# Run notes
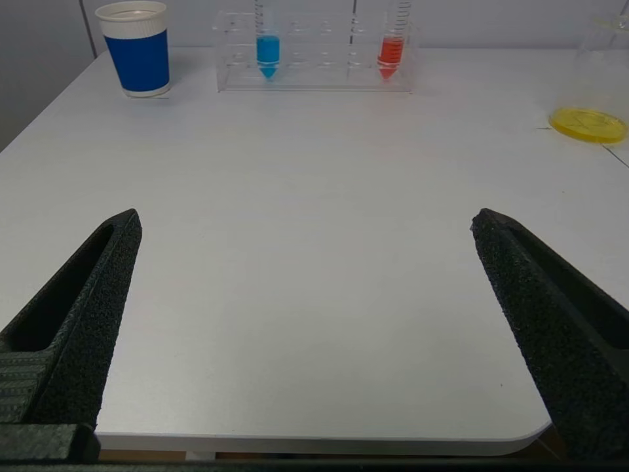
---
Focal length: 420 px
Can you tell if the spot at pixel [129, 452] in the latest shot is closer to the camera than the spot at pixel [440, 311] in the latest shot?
Yes.
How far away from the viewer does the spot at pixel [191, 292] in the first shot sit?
27.3 cm.
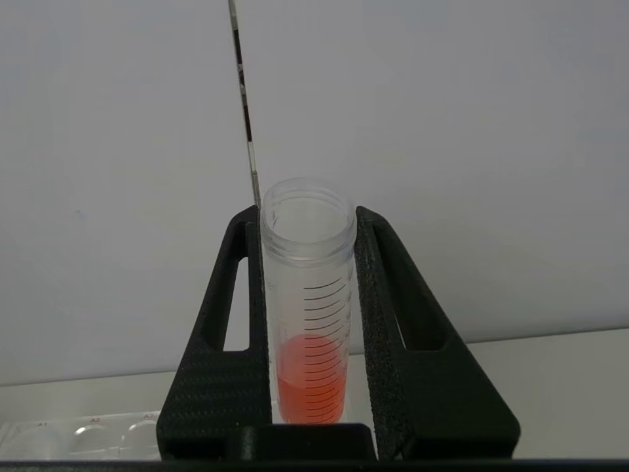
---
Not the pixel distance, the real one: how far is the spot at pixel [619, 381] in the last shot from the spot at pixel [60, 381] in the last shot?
53.5 cm.
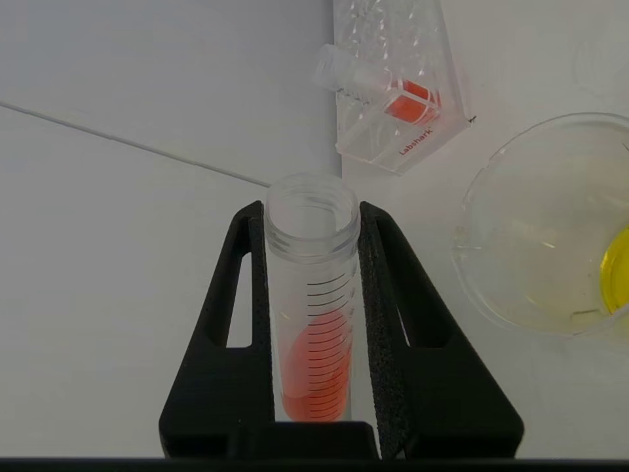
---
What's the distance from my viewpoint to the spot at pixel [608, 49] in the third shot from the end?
43.9 cm.
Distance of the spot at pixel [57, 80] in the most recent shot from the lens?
36.5 cm.
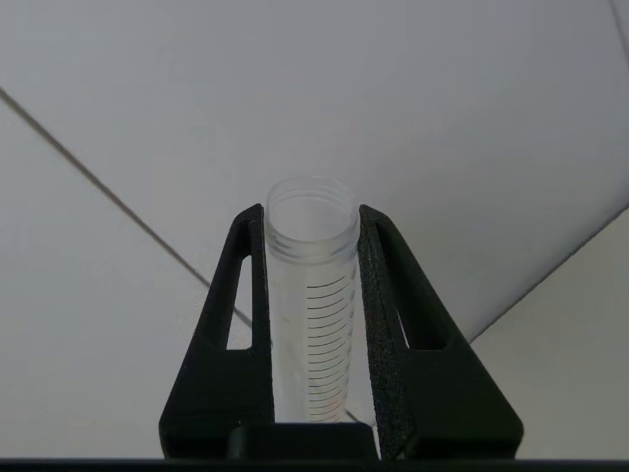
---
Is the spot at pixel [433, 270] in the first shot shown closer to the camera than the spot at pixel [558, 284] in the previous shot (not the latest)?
No.
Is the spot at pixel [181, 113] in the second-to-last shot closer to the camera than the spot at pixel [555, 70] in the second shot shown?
No.
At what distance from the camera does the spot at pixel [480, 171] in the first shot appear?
40.3 cm.
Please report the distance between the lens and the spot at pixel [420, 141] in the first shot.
43.9 cm.
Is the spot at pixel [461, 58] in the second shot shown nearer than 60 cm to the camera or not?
Yes.
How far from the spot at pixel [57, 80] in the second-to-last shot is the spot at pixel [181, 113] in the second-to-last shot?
11.7 cm.
